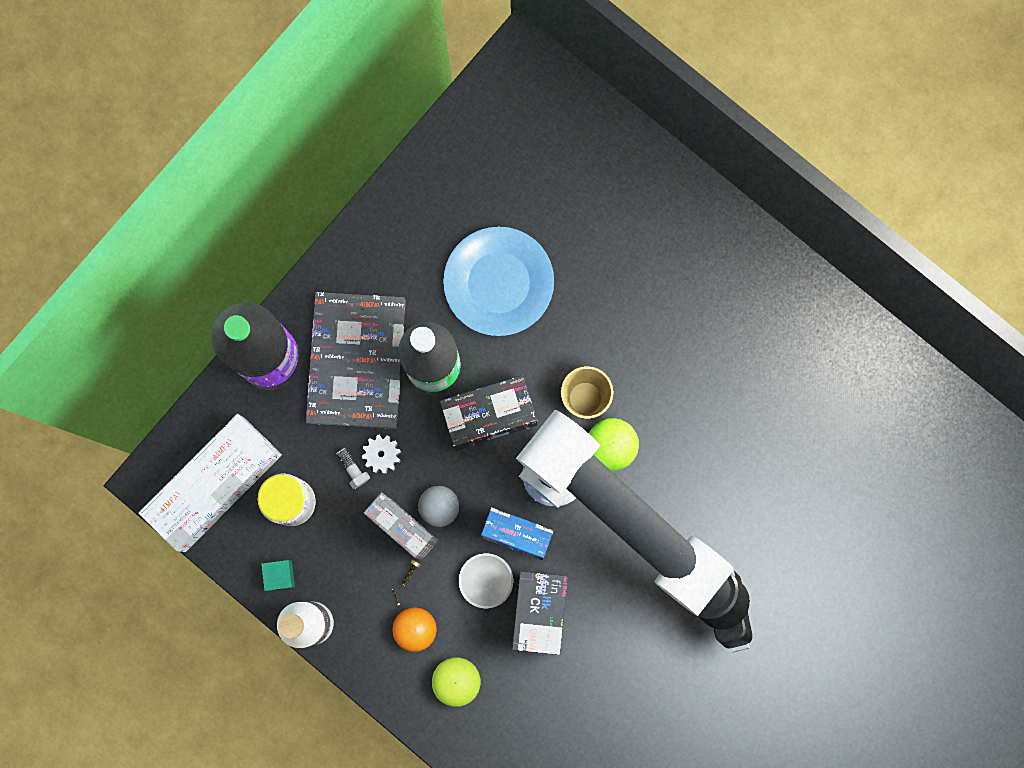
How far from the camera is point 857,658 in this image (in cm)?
254.1

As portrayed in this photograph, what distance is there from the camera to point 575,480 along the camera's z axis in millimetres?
2152

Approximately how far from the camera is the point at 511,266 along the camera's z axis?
102.45 inches

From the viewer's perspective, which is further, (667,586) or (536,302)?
(536,302)

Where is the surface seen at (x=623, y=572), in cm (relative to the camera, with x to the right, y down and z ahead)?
(15.5, 26.2, 255.7)

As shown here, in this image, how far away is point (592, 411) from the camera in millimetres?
2578

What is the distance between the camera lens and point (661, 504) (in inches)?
101.06

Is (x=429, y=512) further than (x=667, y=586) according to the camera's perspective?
Yes

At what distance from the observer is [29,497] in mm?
3452

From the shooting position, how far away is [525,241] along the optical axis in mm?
2595

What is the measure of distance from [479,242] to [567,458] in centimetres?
55.9

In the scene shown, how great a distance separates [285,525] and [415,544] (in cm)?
25.0

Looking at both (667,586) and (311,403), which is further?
(311,403)

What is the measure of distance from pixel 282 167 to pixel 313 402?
1.729 ft

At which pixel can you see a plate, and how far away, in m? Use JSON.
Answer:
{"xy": [498, 281], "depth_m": 2.600}

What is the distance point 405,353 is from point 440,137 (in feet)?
1.31

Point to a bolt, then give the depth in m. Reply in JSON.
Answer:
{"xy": [352, 469], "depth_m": 2.555}

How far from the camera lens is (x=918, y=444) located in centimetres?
257.4

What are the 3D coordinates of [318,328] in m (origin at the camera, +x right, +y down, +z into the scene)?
(-0.271, -0.078, 2.579)
